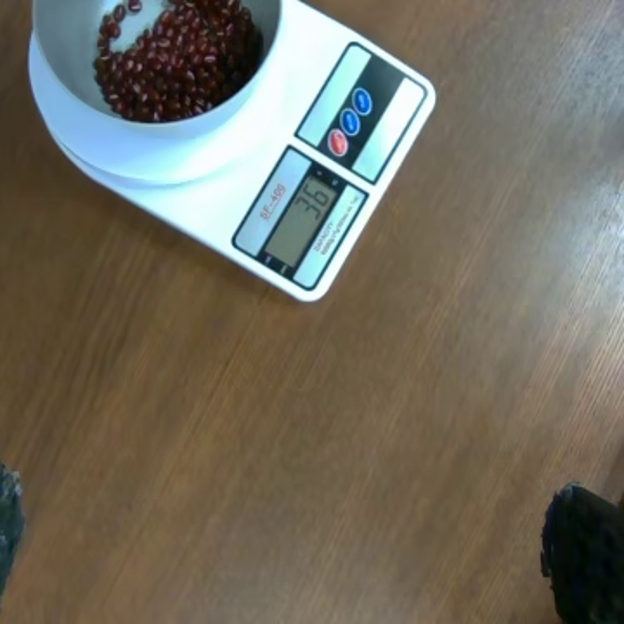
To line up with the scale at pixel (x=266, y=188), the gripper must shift left.
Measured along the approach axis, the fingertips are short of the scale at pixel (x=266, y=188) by 25 cm.
